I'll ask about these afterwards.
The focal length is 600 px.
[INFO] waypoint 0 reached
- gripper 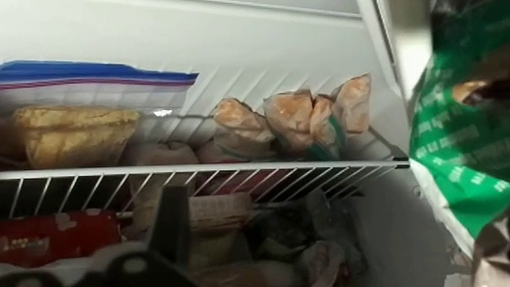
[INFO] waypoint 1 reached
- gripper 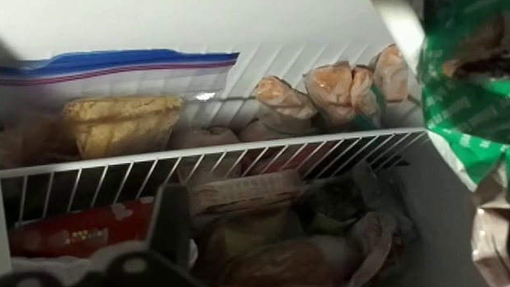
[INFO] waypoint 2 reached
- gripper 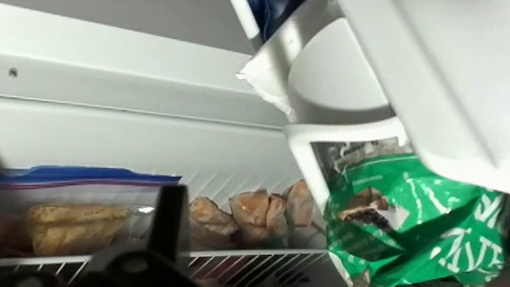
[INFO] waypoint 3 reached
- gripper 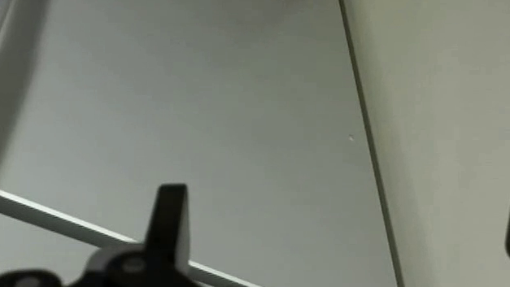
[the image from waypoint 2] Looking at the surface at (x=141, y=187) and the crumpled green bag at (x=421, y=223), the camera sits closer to the crumpled green bag at (x=421, y=223).
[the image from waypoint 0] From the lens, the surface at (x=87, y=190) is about 0.68 m away.
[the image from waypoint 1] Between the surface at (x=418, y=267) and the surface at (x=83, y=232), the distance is 0.51 m.
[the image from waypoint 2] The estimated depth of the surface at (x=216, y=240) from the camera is 0.98 m.
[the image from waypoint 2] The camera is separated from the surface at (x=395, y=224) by 0.35 m.
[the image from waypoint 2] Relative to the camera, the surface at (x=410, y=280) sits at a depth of 0.36 m.
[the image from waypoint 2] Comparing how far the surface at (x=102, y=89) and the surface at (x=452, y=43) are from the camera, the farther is the surface at (x=102, y=89).
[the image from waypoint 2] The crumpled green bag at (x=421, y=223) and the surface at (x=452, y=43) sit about 0.12 m from each other.
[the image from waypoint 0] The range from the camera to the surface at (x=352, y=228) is 0.93 m.
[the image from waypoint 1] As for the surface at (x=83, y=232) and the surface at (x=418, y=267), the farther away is the surface at (x=418, y=267).
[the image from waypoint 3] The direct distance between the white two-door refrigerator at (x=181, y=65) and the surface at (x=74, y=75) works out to 0.20 m.
